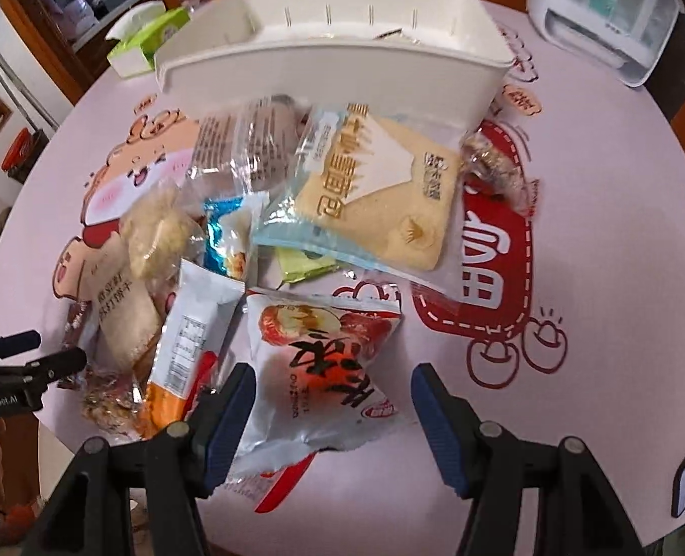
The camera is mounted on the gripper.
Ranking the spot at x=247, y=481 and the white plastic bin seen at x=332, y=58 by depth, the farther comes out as the white plastic bin seen at x=332, y=58.
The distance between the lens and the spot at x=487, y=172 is 189mm.
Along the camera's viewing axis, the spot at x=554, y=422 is 157mm out.
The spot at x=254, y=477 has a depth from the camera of 159mm.
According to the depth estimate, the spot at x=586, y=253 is 196mm from the camera.
